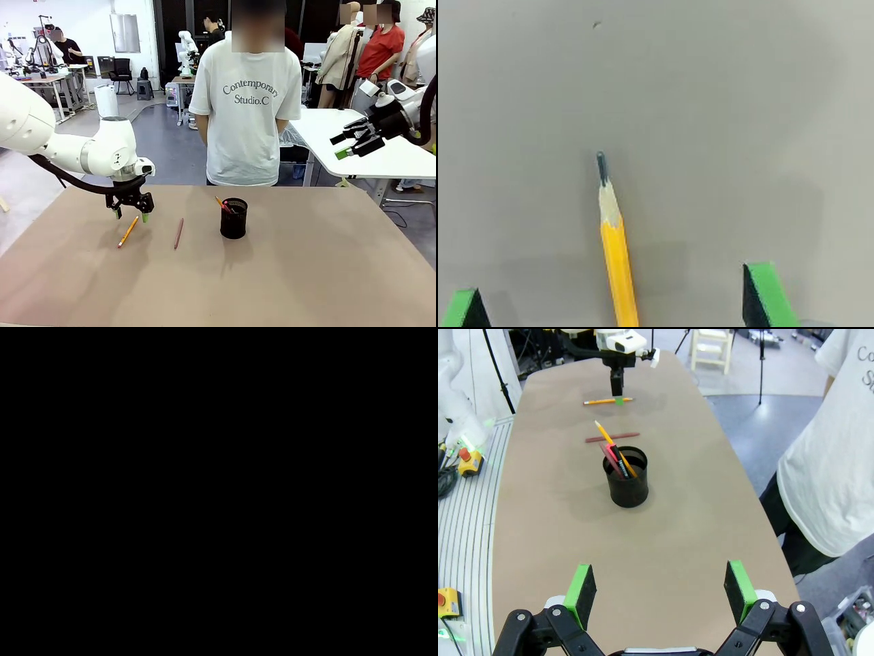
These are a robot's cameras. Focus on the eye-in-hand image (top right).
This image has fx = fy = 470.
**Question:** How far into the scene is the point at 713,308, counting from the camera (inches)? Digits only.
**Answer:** 6.9

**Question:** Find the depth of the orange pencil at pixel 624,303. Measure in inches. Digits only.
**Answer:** 6.4

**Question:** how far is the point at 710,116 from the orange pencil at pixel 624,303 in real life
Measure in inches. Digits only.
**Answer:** 2.8

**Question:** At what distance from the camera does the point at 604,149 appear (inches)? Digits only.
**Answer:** 5.8

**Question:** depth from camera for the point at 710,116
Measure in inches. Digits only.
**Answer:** 5.8

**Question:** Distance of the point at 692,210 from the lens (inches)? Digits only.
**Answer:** 6.2

